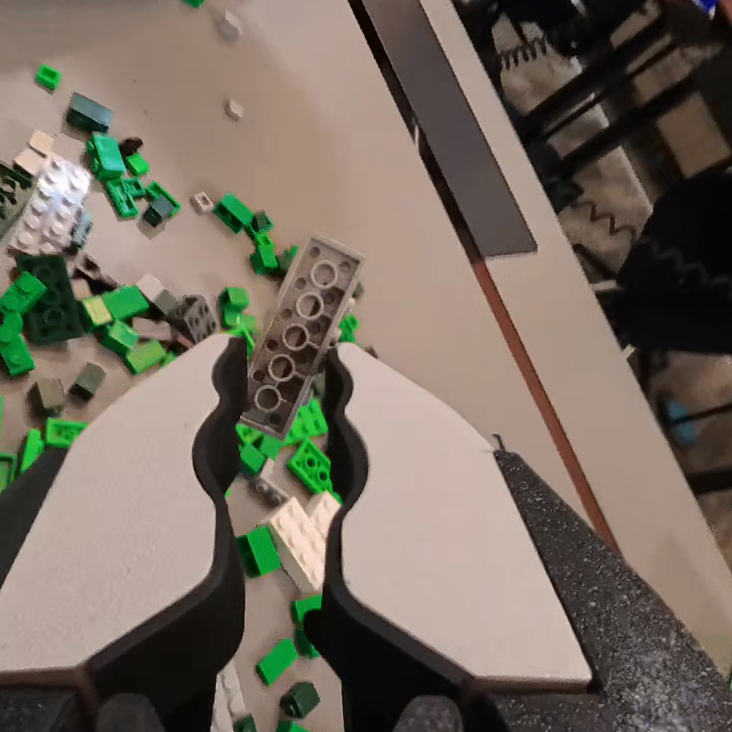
The photo places the surface at (592, 471) at a depth of 42.7 centimetres.
In camera coordinates, the surface at (236, 48) has a depth of 32.8 centimetres.
Of the surface at (673, 344) and the surface at (486, 393), nearest the camera position is the surface at (486, 393).
Along the camera's viewing axis, the surface at (593, 496) is 41.4 centimetres out.
The real-world distance between the surface at (593, 496) and the surface at (236, 48) is approximately 35.6 centimetres.
Of the two, the surface at (528, 360) and the surface at (144, 519), the farther is the surface at (528, 360).
The vector from the surface at (592, 471) to the surface at (486, 393) has a length of 11.4 centimetres.
